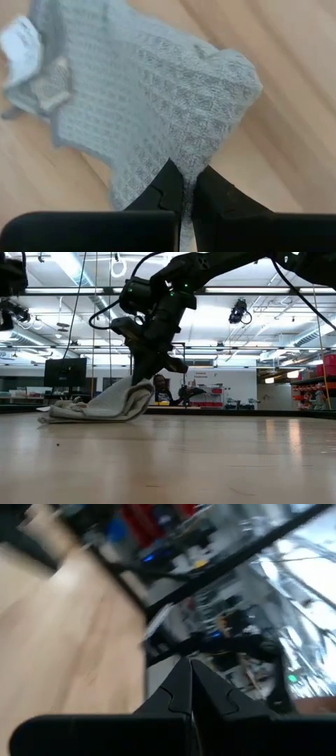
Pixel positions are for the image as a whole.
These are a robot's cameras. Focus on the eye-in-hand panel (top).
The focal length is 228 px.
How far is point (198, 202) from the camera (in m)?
0.082
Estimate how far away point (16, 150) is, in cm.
21.5
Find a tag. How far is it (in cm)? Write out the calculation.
Pixel: (19, 38)
Edges: (15, 18), (25, 80)
Span in the image = √((25 - 15)² + (80 - 18)²) = 63 px
Actual span ≈ 4.8 cm
Distance from the camera = focal length × actual span / span in the image = 228 × 4.8 / 63 = 17.4 cm
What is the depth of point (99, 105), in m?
0.168
